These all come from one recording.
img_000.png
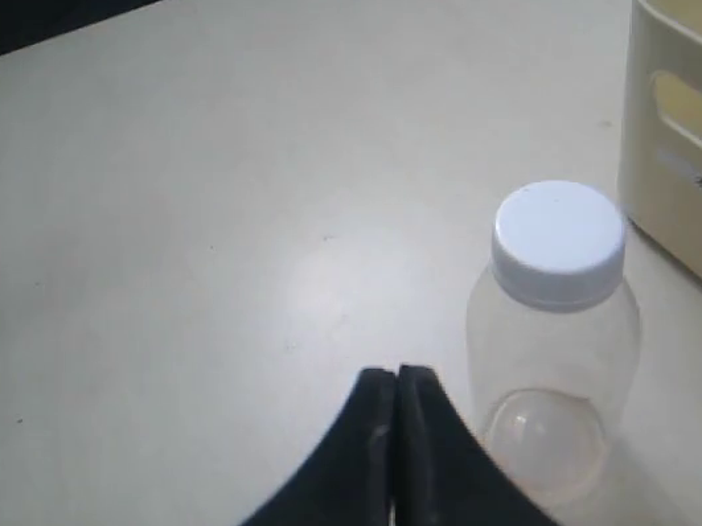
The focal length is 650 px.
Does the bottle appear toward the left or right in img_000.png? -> right
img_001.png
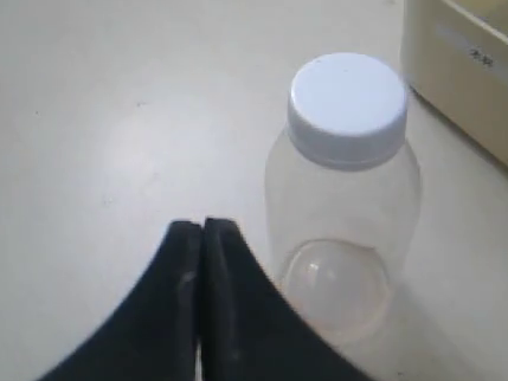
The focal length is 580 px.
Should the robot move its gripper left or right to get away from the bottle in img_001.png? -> left
